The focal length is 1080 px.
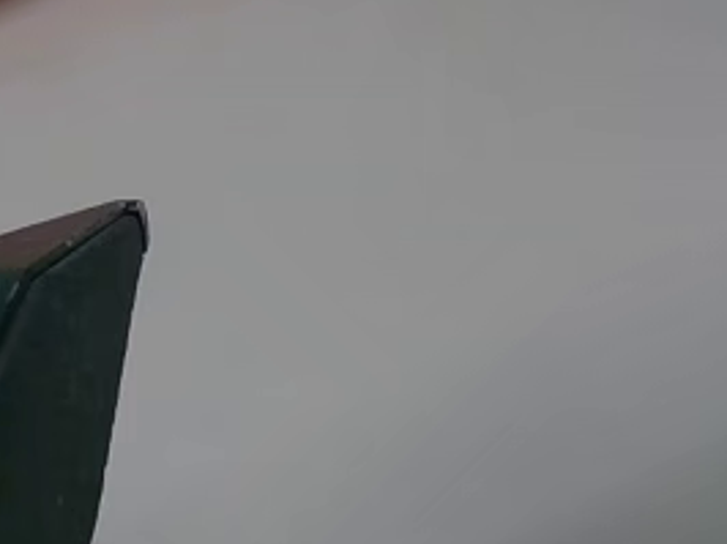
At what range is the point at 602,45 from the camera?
257 mm

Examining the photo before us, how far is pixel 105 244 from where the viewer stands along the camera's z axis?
9.1 centimetres

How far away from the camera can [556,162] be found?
234 mm

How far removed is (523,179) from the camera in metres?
0.23

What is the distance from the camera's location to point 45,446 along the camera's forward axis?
0.254 ft

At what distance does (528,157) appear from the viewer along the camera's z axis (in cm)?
23.5

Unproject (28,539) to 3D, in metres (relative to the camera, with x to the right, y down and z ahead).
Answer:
(-0.022, 0.018, 0.074)

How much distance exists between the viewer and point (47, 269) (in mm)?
79

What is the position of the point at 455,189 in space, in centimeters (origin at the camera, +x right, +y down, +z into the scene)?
(1.9, -1.8, 22.7)

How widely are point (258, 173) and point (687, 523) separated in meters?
0.11

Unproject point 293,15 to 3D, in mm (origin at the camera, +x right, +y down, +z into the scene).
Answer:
(-17, -62, 255)

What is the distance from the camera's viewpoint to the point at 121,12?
0.825ft

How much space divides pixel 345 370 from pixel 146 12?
0.350ft

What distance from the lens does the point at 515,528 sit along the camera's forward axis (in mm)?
182
